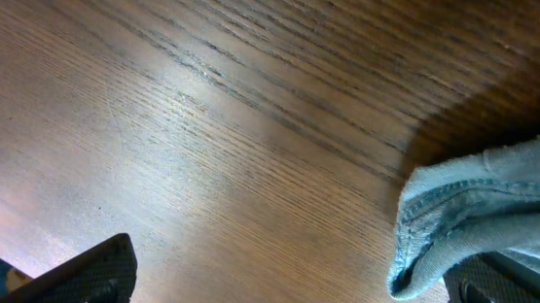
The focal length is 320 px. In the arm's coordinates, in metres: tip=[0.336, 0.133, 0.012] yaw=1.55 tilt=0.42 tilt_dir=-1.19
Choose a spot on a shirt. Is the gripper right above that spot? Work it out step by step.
Shirt: at (486, 215)
Going straight down, the gripper lands at: (310, 202)
Error right in the picture: about 0.049 m
Error up in the picture: about 0.021 m, ignoring height (the point only appears below the landing spot because of the viewpoint)
Picture right, in the arm's axes = (cos(yaw), sin(yaw)) = (cos(1.55), sin(1.55)) = (0.021, 1.000)
Picture up, in the arm's axes = (-sin(yaw), cos(yaw)) = (-1.000, 0.021)
Move = error right * picture right + error up * picture up = 0.049 * (0.021, 1.000) + 0.021 * (-1.000, 0.021) = (-0.020, 0.049) m
Goal = tip + move = (0.336, 0.133) + (-0.020, 0.049) = (0.316, 0.182) m
Distance to move = sqrt((-0.020)^2 + 0.049^2) = 0.053 m
Lined up (within 0.02 m)? 0.053 >= 0.02, so no
